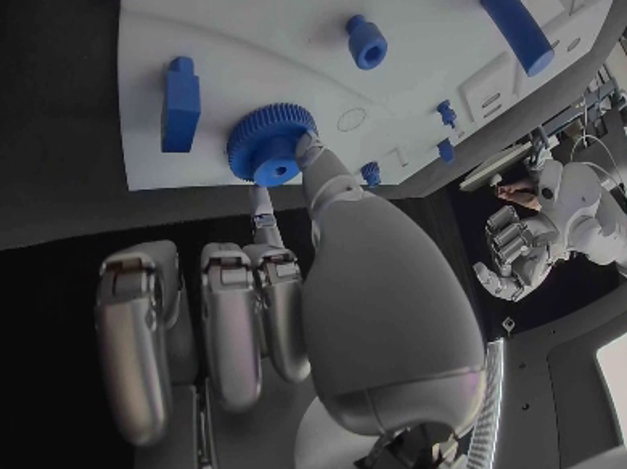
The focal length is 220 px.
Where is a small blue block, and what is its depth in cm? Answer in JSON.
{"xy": [180, 118], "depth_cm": 6.2}
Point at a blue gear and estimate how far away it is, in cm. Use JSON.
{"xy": [261, 150], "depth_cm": 12.0}
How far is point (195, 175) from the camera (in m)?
0.14
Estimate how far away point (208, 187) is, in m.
0.17
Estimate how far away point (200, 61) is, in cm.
7.1
